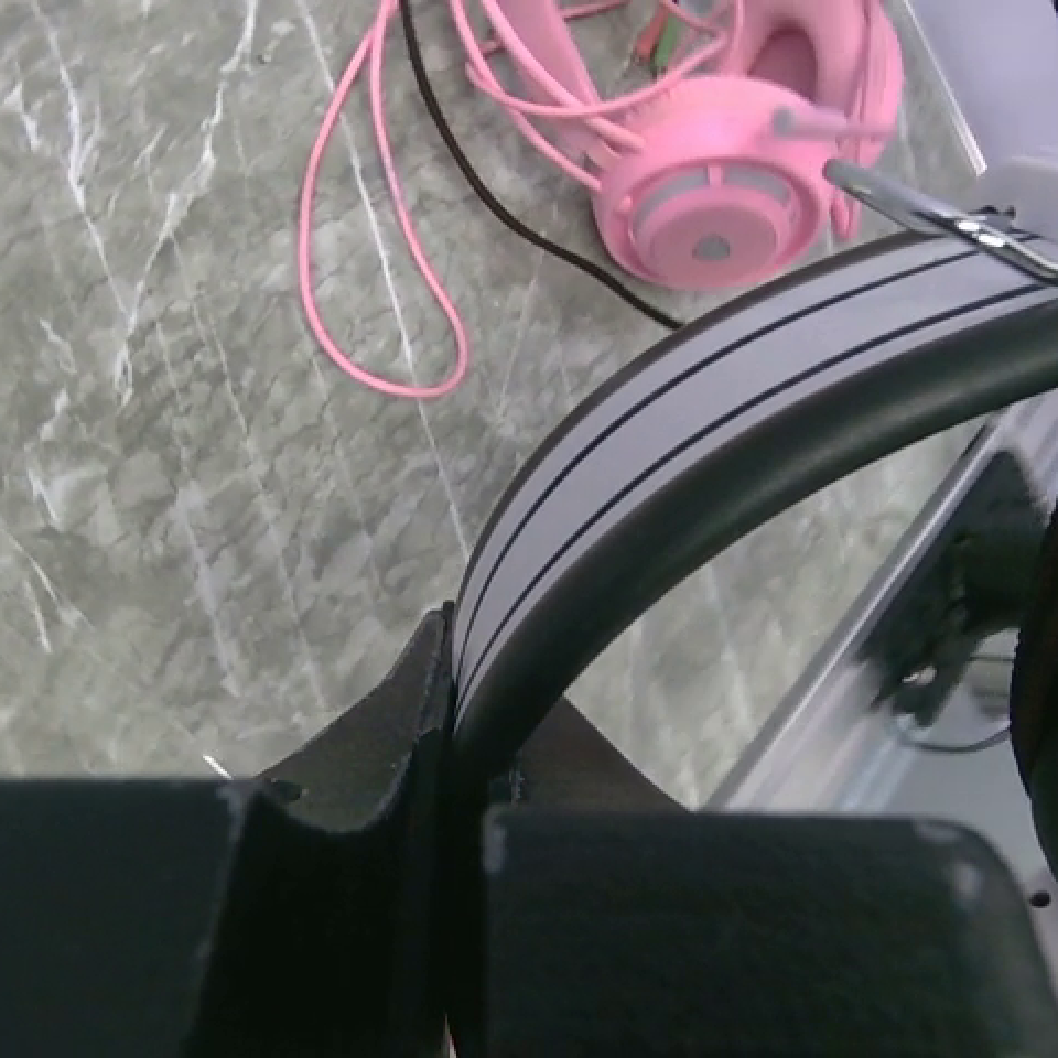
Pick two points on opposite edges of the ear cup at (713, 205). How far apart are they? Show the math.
Physical span ~ 8.7 cm
Opposite edges: (713, 78), (713, 287)
Span in pixels = 287 - 78 = 209 px
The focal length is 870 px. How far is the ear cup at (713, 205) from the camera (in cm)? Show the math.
Distance = focal length * physical span / span in pixels = 870 * 8.7 / 209 = 36.2 cm
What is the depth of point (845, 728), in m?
0.476
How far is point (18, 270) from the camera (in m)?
0.286
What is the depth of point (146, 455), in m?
0.303
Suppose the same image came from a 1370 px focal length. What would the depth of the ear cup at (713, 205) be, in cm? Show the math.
Distance = focal length * physical span / span in pixels = 1370 * 8.7 / 209 = 57.0 cm
